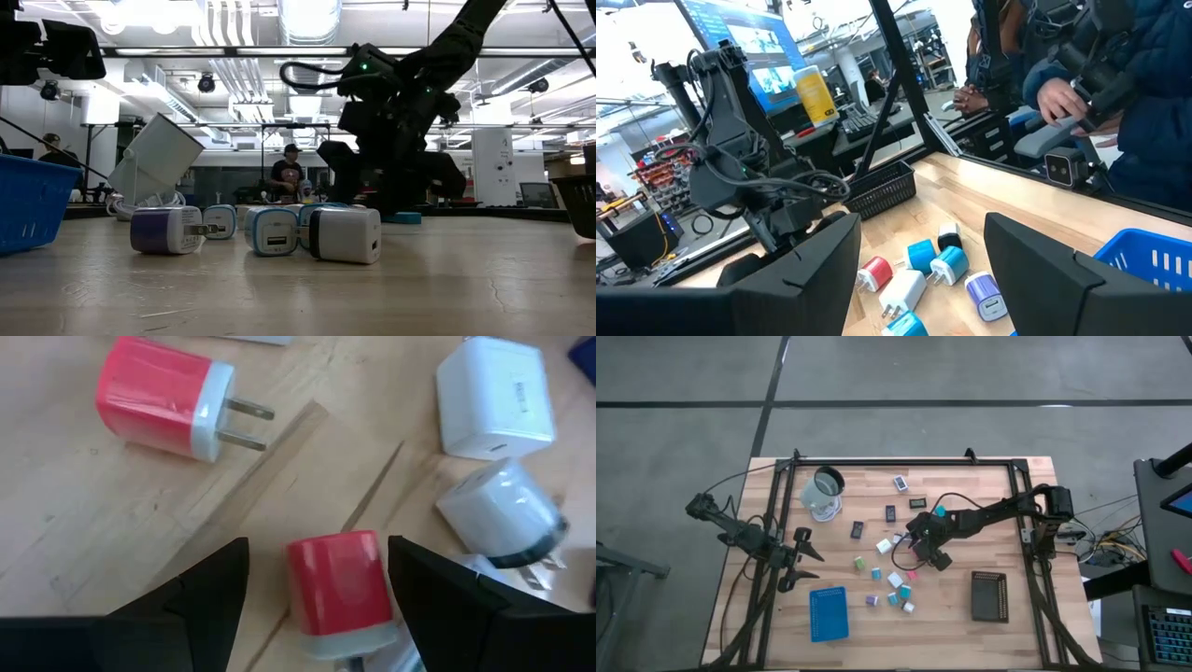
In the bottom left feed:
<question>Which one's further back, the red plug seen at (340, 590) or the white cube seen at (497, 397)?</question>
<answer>Farther: the white cube</answer>
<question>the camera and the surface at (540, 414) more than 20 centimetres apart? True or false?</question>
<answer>False</answer>
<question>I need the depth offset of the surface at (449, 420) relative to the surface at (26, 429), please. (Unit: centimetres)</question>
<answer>I'd say 3.0 centimetres.</answer>
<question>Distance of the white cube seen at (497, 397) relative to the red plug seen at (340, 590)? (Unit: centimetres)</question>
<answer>It comes to 10.1 centimetres.</answer>
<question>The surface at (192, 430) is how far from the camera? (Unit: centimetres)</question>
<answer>Approximately 9.2 centimetres.</answer>
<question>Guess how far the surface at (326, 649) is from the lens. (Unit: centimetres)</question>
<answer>Its depth is about 8.4 centimetres.</answer>
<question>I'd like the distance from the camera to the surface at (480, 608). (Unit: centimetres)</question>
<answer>About 6.1 centimetres from the camera.</answer>
